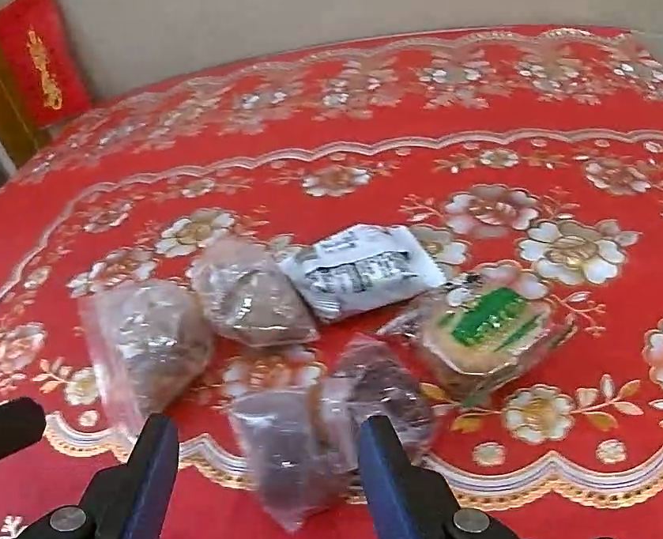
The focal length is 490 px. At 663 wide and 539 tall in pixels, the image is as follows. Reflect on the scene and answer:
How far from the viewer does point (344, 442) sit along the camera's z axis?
15.8 centimetres

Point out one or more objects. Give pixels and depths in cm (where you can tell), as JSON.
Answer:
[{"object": "dark purple bag", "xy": [288, 453], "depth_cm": 16.0}, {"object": "green-labelled cake packet", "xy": [486, 330], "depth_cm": 19.3}, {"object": "white packet", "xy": [363, 271], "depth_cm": 23.4}, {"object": "clear zip bag", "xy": [150, 342]}]

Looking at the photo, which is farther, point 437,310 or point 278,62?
point 278,62

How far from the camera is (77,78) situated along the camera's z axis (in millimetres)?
695

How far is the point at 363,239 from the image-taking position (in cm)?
25.8

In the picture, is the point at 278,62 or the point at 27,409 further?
the point at 278,62

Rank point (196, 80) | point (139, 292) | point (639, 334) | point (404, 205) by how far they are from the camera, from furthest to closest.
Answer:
point (196, 80)
point (404, 205)
point (139, 292)
point (639, 334)

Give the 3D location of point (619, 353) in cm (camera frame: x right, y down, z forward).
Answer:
(13.3, 3.4, 19.2)

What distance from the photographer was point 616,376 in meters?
0.184

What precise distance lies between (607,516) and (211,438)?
173mm

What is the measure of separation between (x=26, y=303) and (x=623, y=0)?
0.758 metres

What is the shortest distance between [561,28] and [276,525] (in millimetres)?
631

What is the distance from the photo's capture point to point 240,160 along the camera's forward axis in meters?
0.408

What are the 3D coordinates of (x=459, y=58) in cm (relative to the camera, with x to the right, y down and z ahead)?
(14.5, -23.1, 48.7)

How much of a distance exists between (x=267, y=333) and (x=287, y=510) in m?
0.090

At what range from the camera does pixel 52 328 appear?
29.5 centimetres

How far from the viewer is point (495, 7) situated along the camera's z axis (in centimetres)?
54.9

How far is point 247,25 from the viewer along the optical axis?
63.2 centimetres
